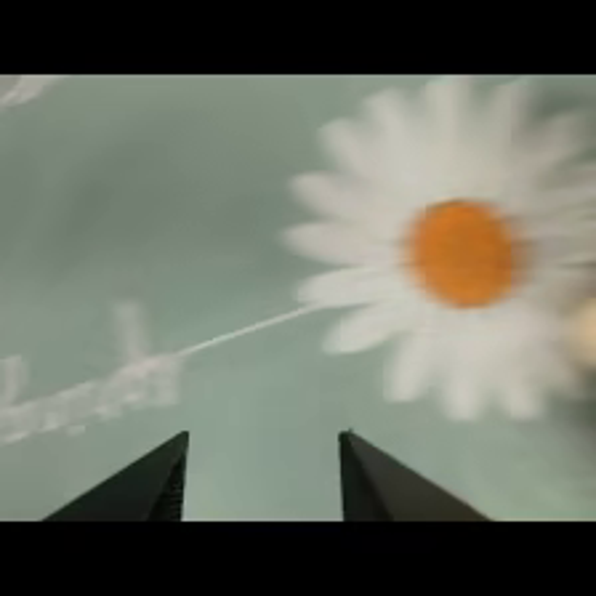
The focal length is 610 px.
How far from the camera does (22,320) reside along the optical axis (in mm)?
265

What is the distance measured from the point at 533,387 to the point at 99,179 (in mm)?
184

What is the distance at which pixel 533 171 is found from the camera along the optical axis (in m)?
0.21

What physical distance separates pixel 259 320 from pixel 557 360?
0.11m

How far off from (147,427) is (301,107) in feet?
0.48

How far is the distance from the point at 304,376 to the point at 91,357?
9.3cm

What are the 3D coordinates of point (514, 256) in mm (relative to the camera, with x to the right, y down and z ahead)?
(91, -27, 217)

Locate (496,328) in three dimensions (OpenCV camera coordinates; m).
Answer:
(0.087, -0.001, 0.223)

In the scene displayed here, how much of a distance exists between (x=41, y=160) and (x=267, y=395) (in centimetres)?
13.1

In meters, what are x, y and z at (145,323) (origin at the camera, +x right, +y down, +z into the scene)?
(-0.047, -0.003, 0.253)

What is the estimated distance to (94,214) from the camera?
0.807 ft

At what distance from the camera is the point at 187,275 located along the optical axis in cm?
24.4

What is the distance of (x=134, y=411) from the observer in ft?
0.87

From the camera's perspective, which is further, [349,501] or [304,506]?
[304,506]

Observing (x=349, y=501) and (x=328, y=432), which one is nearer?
(x=349, y=501)

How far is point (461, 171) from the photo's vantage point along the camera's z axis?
0.706 ft

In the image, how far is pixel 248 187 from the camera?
23.2 cm

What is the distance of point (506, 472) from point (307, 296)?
4.06 inches

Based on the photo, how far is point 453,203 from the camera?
0.22m

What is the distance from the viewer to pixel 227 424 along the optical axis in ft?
0.84
